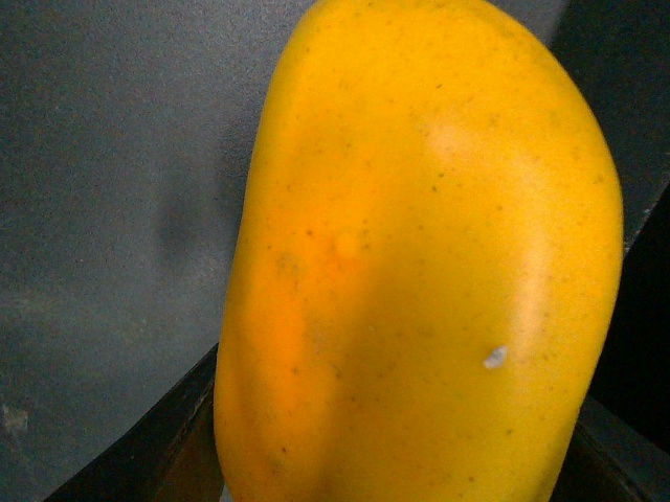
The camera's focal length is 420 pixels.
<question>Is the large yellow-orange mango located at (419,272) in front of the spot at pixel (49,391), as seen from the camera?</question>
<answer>yes</answer>
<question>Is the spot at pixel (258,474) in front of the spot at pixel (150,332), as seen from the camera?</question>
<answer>yes</answer>
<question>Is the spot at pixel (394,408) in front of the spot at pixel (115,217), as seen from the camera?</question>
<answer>yes</answer>
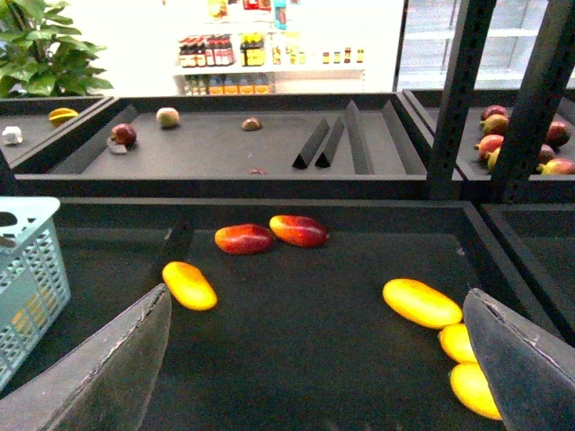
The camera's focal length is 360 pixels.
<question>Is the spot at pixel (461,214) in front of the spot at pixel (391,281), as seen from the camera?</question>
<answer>no</answer>
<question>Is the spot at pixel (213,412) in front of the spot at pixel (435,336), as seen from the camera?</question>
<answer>yes</answer>
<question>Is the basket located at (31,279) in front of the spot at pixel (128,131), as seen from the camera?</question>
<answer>yes</answer>
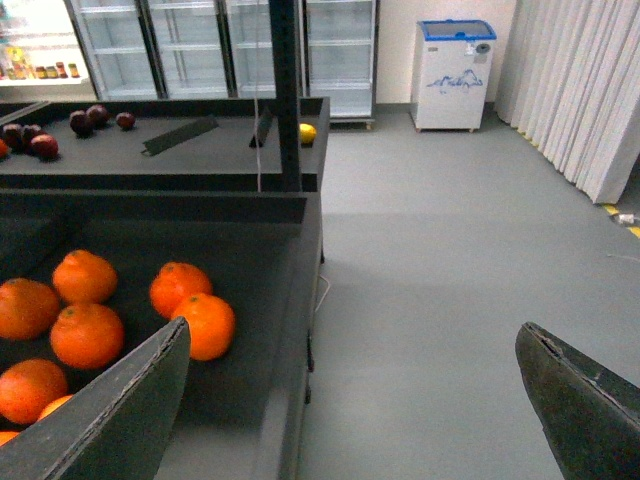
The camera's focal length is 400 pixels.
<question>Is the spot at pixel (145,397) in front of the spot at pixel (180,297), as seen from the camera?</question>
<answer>yes</answer>
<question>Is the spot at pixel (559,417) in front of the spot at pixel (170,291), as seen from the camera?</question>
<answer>yes</answer>
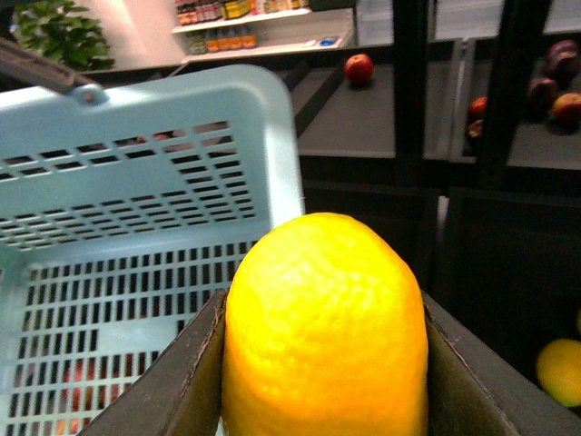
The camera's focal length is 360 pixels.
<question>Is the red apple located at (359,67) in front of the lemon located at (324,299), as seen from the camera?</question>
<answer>no</answer>
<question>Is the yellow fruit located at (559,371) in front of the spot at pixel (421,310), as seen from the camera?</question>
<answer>no</answer>
